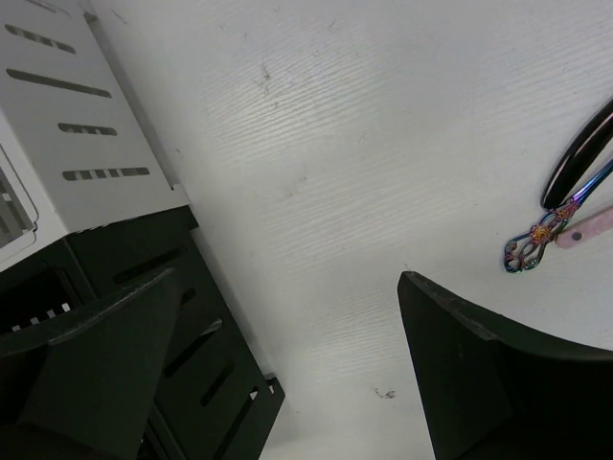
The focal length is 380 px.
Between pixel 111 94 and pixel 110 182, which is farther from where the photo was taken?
pixel 111 94

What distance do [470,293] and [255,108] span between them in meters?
0.22

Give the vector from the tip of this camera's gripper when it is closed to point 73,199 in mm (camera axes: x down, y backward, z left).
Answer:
(-37, -55, 121)

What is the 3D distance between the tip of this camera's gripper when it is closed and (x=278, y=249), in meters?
0.16

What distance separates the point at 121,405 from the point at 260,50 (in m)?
0.26

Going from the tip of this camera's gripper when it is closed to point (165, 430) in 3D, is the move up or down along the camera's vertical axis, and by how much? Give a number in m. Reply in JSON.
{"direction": "down", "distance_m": 0.090}

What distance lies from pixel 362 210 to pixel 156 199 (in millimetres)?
154

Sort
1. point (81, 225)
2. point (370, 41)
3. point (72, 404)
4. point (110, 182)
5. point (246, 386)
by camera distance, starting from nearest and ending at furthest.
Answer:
point (72, 404), point (81, 225), point (110, 182), point (370, 41), point (246, 386)

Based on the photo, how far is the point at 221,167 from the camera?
30.5 centimetres

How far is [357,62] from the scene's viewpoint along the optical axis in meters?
0.27

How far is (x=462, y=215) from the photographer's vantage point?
0.896ft

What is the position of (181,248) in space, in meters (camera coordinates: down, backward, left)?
(0.010, -0.284, 0.092)

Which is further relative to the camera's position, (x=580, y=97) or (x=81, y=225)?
(x=580, y=97)

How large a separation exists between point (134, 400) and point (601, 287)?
0.30m

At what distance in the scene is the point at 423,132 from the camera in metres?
0.27

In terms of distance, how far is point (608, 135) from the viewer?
24.2 centimetres

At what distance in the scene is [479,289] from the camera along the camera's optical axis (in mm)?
281

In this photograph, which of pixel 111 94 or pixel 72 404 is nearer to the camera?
pixel 72 404

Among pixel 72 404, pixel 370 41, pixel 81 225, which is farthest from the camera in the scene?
pixel 370 41

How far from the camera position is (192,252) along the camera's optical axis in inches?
11.59

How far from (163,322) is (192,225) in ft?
0.62

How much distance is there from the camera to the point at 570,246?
262 mm

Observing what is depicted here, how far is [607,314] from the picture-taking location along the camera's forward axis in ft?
0.87

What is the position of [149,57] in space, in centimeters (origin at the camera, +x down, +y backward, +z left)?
(-14.4, -30.0, 12.4)

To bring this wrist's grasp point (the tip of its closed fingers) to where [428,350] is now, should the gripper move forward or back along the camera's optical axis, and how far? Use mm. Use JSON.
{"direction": "back", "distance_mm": 34}

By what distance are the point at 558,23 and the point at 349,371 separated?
0.29 meters

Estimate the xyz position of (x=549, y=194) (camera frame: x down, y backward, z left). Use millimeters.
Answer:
(-29, -256, -170)
